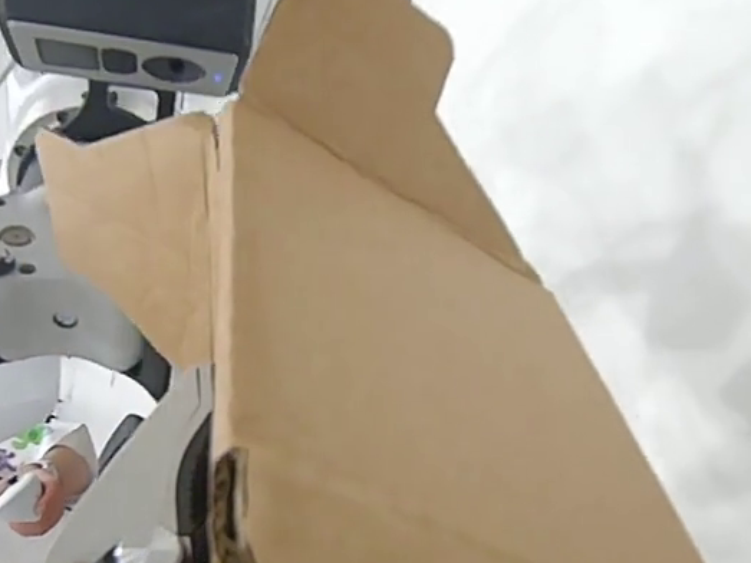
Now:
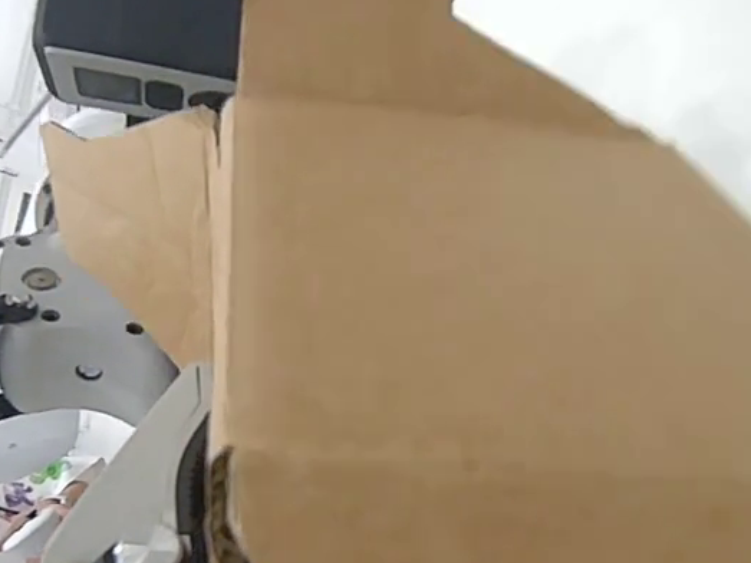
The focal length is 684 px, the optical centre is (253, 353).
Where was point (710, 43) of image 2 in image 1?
[657, 23]
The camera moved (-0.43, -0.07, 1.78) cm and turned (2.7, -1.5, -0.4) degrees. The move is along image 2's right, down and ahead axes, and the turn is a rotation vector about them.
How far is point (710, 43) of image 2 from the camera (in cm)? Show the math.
Same point in image 1: (657, 23)
Lens distortion: too large to triangulate
Depth by eye ≈ 27.0 cm
